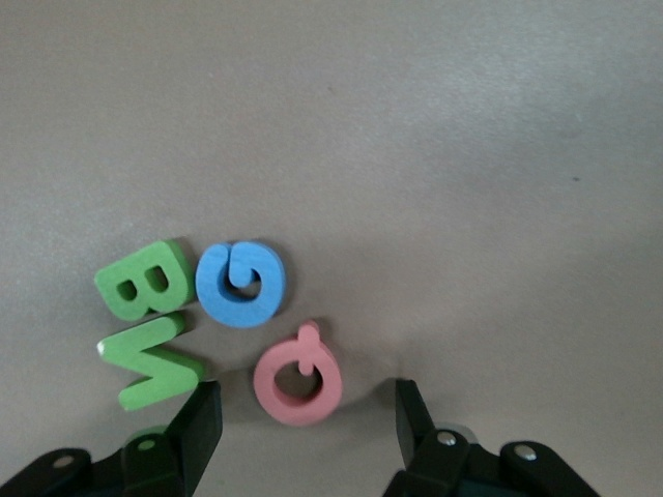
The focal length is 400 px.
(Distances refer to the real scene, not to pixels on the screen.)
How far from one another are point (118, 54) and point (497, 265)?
0.156 m

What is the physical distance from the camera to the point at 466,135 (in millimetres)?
142

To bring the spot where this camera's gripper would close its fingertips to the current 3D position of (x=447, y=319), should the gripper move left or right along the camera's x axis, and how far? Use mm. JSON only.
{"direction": "right", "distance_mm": 53}

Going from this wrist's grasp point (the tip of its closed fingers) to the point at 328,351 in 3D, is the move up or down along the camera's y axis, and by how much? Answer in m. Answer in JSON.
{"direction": "up", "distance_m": 0.022}

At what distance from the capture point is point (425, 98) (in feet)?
0.461

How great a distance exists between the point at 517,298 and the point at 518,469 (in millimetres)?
68

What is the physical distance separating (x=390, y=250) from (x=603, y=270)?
79 millimetres

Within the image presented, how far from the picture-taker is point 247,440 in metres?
0.158

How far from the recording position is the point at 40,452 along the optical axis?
16.0cm

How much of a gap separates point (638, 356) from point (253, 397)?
14.8cm

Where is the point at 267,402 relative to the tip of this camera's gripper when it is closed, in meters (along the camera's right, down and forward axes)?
(-0.013, -0.004, -0.017)

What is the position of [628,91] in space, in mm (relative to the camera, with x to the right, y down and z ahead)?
(103, -56, 139)

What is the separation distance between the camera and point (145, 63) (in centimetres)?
14.1

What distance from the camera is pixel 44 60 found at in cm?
14.1

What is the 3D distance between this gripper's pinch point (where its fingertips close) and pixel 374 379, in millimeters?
30

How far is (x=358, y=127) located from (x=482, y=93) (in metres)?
0.045

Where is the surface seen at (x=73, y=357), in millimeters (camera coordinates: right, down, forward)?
(-102, 42, 155)

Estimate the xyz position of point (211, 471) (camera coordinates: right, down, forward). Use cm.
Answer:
(-4.9, 8.9, 16.0)

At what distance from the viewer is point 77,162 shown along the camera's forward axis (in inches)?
5.73

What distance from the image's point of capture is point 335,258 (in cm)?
14.8

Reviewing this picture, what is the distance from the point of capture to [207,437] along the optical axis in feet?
0.451

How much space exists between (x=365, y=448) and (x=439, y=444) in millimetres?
58
